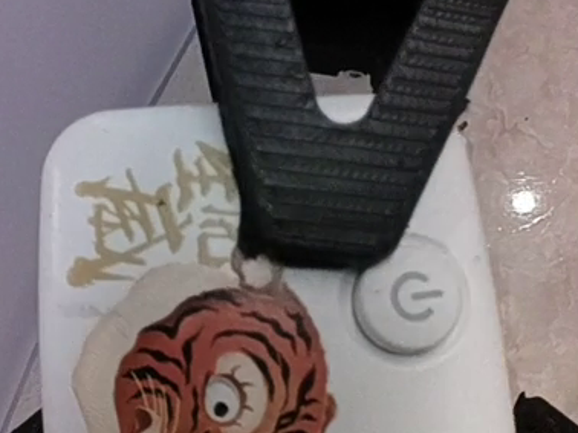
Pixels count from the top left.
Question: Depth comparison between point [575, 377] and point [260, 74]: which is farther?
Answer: Point [575, 377].

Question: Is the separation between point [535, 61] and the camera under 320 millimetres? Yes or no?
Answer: No.

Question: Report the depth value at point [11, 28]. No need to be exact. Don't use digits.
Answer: Five hundred eighty-seven millimetres.

